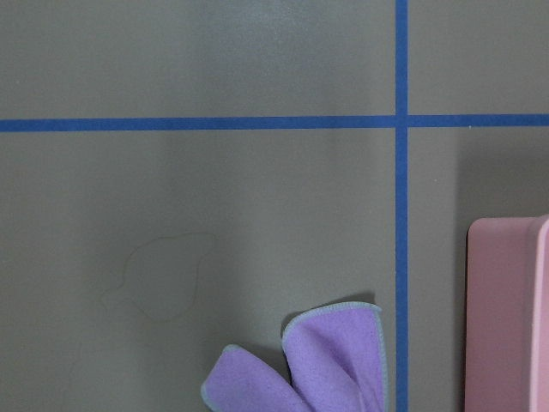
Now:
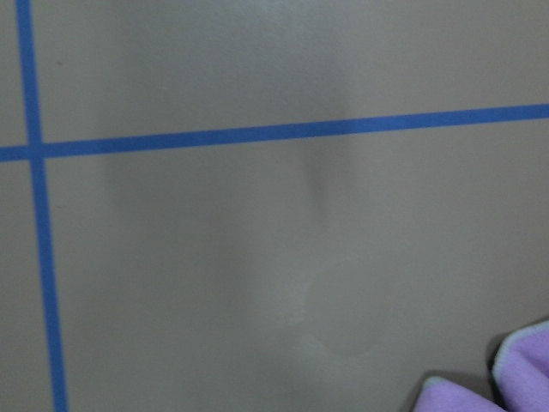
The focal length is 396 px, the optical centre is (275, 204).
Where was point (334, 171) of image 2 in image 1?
[158, 161]
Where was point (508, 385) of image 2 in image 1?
[288, 355]
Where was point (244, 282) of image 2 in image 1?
[77, 250]
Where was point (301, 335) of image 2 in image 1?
[122, 299]
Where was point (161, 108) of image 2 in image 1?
[18, 100]
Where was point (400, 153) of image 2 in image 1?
[214, 150]
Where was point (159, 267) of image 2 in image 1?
[7, 231]
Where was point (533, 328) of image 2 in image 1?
[322, 309]
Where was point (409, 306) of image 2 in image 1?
[216, 282]
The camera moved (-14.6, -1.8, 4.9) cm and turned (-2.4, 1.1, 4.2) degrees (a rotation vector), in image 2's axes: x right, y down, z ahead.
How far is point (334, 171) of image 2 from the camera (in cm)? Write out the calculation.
In image 1: (158, 161)
Lens distortion: small
Corrected for the turn = (158, 161) rotated by (2.4, -1.1, -4.2) degrees = (146, 153)
Parallax in x = 146 - 334 = -188 px
Pixels from centre = 146 - 275 = -129 px
Depth = (focal length · move right - pixels from centre · move ahead) / parallax = (396 · (-14.6) - (-129) · 4.9) / (-188) = (-5781.6 - (-632.1)) / (-188) = -5149.5 / (-188) = 27.4 cm
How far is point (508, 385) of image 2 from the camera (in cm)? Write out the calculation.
In image 1: (288, 355)
Lens distortion: small
Corrected for the turn = (288, 355) rotated by (2.4, -1.1, -4.2) degrees = (291, 335)
Parallax in x = 291 - 508 = -217 px
Pixels from centre = 291 - 275 = 16 px
Depth = (focal length · move right - pixels from centre · move ahead) / parallax = (396 · (-14.6) - 16 · 4.9) / (-217) = (-5781.6 - 78.4) / (-217) = -5860 / (-217) = 27.0 cm
